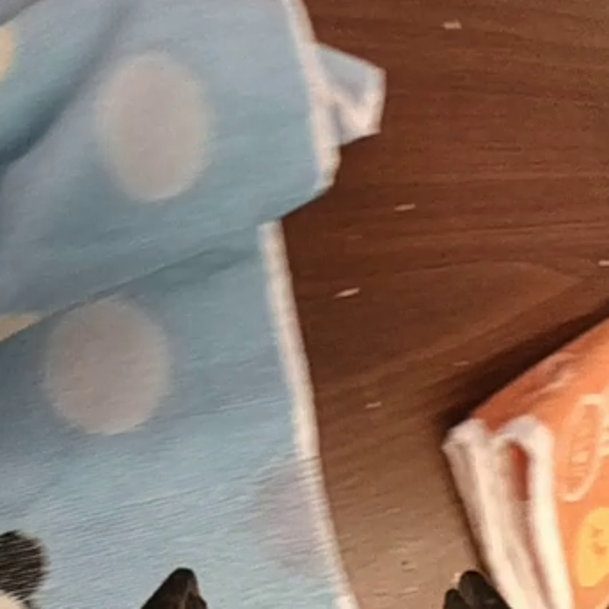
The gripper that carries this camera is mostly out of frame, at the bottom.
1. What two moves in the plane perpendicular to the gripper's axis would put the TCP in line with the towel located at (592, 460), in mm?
123 millimeters to the right, then 88 millimeters down
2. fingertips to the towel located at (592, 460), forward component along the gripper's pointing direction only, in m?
Approximately 0.134 meters
